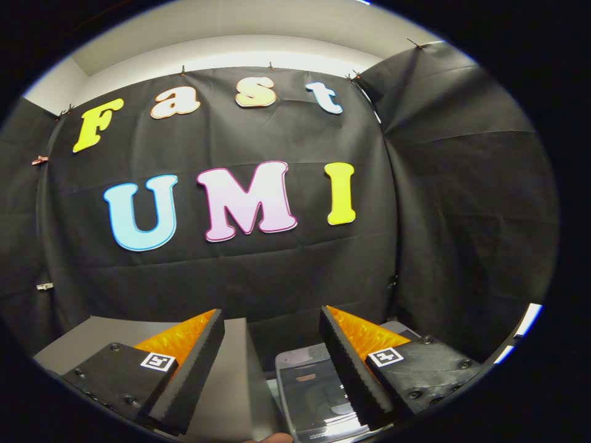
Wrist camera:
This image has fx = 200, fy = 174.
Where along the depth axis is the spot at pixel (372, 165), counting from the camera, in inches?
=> Approximately 35.4 inches
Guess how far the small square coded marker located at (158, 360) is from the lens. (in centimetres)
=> Approximately 4.9 centimetres
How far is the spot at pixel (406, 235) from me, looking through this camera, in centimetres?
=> Approximately 90.2 centimetres
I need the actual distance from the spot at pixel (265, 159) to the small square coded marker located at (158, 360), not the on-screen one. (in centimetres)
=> Approximately 78.2 centimetres
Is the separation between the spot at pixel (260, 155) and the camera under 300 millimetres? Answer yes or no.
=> No
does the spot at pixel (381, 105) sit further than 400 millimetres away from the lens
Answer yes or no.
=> Yes
